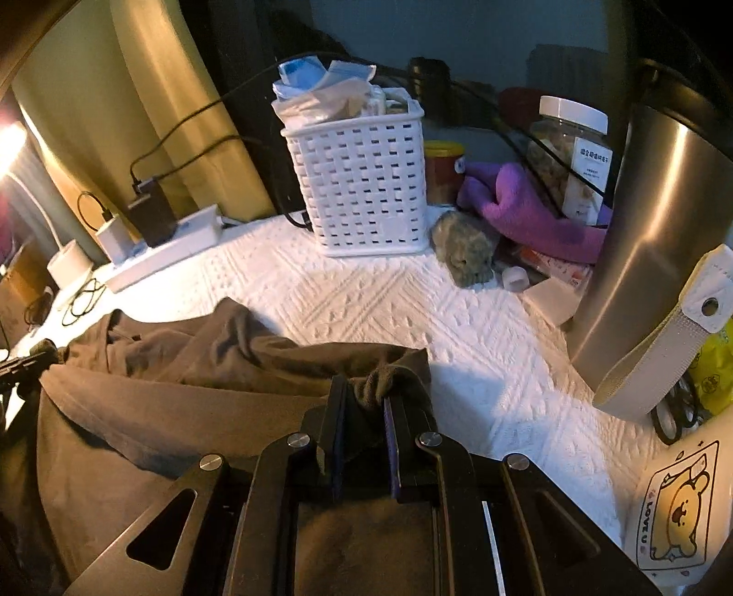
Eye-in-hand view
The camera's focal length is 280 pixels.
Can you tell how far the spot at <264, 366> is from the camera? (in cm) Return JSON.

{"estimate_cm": 16.0}

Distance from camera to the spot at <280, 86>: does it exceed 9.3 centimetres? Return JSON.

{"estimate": true}

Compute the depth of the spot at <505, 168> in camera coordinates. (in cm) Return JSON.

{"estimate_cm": 16.0}

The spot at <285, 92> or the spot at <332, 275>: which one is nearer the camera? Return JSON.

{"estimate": "spot at <285, 92>"}

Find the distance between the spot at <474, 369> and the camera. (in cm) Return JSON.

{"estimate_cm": 15.1}

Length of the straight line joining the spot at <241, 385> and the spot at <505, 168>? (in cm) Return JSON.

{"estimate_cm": 22.2}

